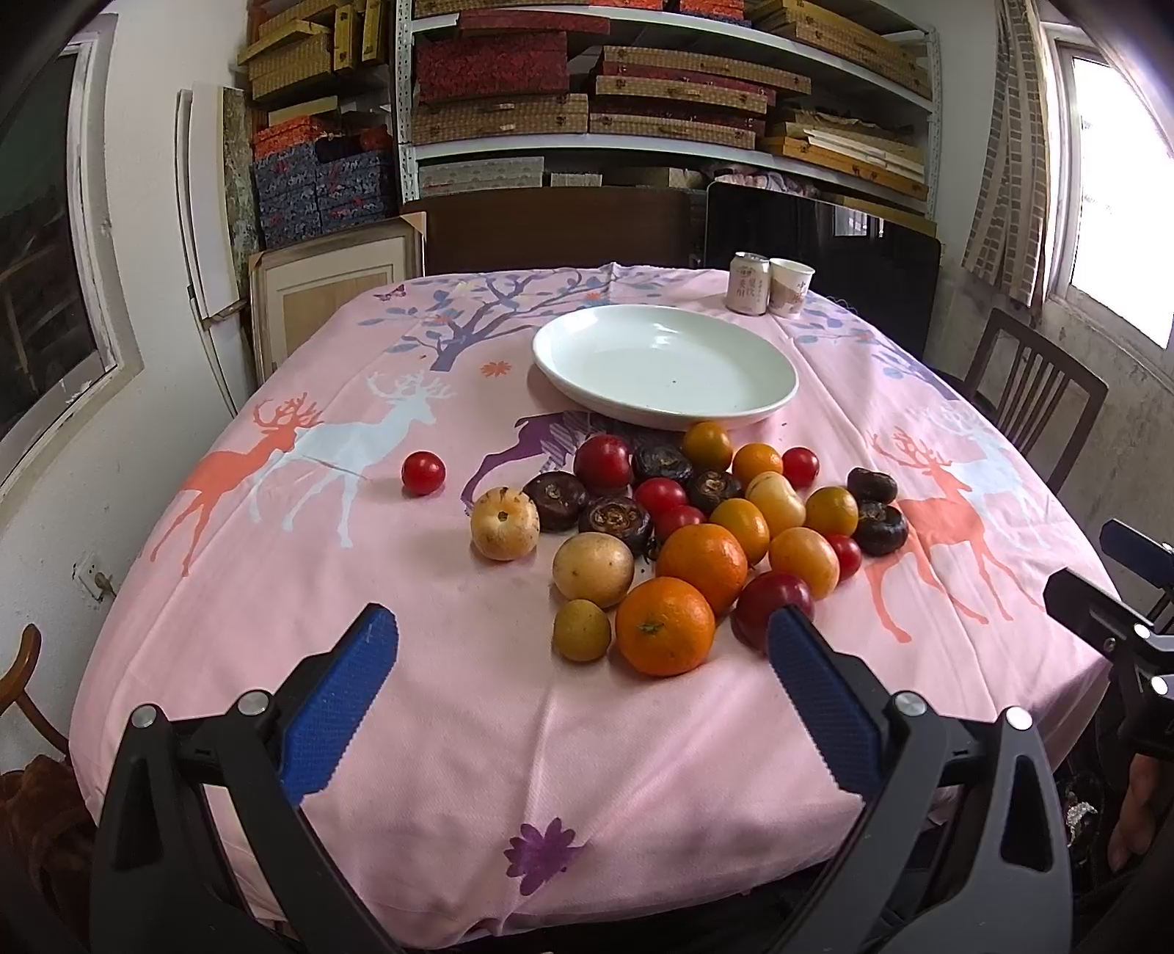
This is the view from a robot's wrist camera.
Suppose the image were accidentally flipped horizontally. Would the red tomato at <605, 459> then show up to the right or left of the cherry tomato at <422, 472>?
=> left
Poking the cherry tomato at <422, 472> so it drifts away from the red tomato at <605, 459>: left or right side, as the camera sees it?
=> right
